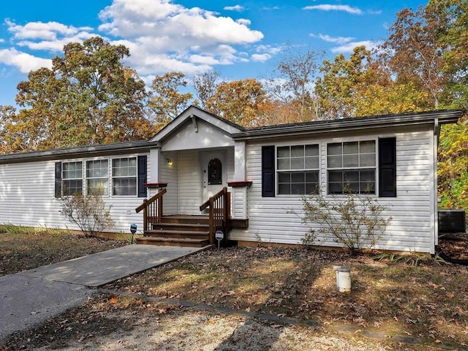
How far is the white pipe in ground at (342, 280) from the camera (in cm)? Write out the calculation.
Opposite edges: (341, 265), (344, 292)
Real size ≈ 37.3 cm
Size in the image = √((344 − 341)² + (292 − 265)²) = 27 px
Focal length ≈ 340 px
Depth = focal length × real size / size in the image = 340 × 37.3 / 27 = 469.7 cm
